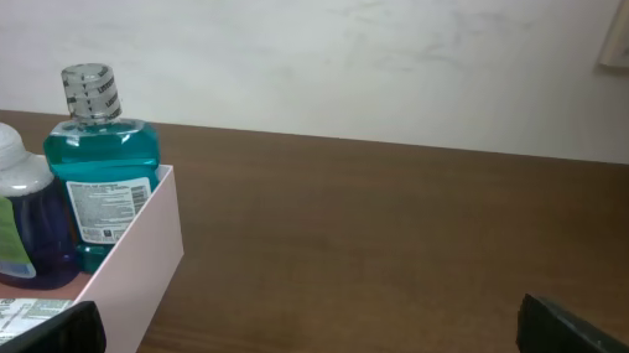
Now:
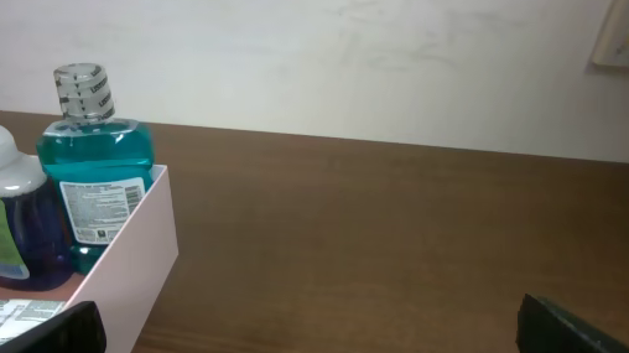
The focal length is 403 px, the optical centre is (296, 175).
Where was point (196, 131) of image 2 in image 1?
[201, 131]
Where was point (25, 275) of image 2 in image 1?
[31, 274]
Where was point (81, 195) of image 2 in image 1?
[87, 194]
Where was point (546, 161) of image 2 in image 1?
[552, 163]
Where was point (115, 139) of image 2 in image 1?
[122, 139]
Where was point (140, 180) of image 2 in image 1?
[146, 180]
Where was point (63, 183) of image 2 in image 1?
[70, 183]
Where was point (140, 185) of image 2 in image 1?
[146, 185]
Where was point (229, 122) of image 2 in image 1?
[234, 122]
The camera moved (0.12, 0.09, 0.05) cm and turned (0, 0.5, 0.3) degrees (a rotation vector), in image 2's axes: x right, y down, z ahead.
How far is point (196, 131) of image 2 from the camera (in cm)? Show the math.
In image 1: (201, 131)
Lens distortion: small
Without the rotation = (201, 131) rotated by (0, -0.5, -0.3) degrees = (197, 131)
Shift in x = 197 - 196 = 1 px, too small to triangulate
Depth ≈ 62.4 cm
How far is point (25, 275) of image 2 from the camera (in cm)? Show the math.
In image 1: (31, 274)
Lens distortion: small
Without the rotation = (31, 274) rotated by (0, -0.5, -0.3) degrees = (26, 276)
Shift in x = 26 - 25 = 1 px, too small to triangulate
Depth ≈ 31.4 cm
